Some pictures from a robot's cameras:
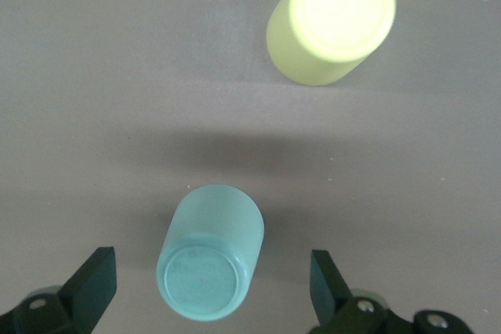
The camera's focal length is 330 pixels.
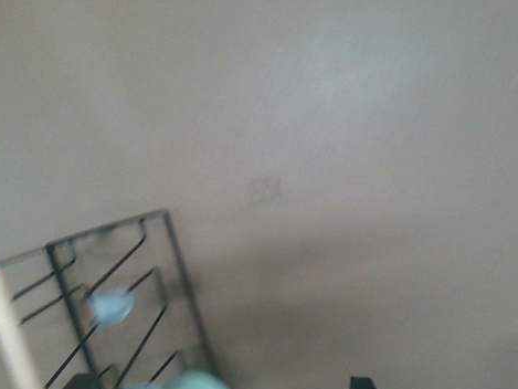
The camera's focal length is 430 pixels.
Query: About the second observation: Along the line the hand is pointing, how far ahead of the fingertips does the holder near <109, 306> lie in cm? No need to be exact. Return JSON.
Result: {"result_cm": 11}
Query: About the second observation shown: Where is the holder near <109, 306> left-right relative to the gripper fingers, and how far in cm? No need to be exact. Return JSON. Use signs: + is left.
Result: {"left_cm": 8}
